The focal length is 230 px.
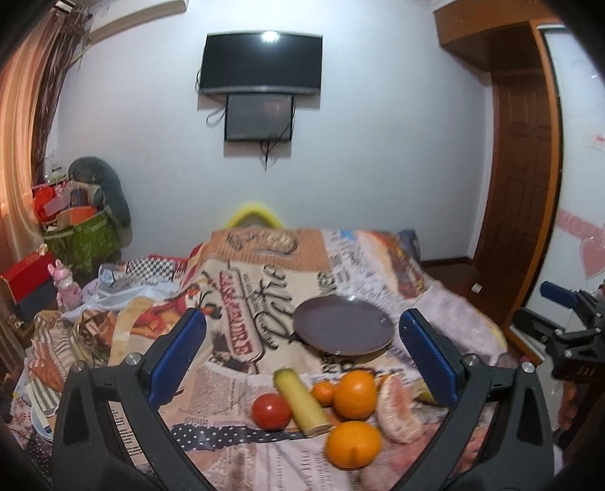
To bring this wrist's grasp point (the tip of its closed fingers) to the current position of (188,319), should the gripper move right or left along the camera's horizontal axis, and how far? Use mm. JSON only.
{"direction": "left", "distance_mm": 55}

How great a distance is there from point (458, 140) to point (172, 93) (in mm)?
2216

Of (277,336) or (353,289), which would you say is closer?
(277,336)

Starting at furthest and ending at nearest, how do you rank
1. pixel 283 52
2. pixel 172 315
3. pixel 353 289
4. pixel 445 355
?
pixel 283 52, pixel 353 289, pixel 172 315, pixel 445 355

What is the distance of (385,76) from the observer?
1258 millimetres

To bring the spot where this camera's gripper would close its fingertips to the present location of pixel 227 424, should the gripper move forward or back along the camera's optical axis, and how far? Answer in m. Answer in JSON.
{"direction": "forward", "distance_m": 0.080}

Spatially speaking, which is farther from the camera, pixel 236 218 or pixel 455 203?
pixel 455 203

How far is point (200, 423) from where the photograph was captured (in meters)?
0.208

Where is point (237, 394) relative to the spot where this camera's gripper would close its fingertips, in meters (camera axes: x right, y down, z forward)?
(-0.091, 0.172, 0.131)

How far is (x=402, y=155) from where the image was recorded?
4.928 feet

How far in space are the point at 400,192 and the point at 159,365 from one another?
1782mm

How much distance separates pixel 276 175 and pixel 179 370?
55.82 inches

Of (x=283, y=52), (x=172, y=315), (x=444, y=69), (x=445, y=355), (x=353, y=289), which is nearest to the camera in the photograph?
(x=445, y=355)

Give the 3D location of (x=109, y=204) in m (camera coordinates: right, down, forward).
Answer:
(-1.242, -0.254, 1.089)

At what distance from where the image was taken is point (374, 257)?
67.6 centimetres

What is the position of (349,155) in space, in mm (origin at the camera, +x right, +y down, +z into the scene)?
(302, -587, 1440)

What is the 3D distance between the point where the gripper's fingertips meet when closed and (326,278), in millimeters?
482

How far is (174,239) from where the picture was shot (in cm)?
141.0

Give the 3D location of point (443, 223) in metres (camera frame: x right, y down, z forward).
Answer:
(1.250, -0.182, 1.807)

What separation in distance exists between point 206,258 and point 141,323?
28.8 centimetres

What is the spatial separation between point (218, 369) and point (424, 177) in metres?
1.839

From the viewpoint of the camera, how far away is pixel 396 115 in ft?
4.533

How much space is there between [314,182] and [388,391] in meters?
1.358

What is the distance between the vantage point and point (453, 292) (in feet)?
5.113

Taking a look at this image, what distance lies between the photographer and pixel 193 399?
242mm

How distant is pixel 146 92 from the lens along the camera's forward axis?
1.006 meters

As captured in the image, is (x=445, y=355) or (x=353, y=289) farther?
(x=353, y=289)
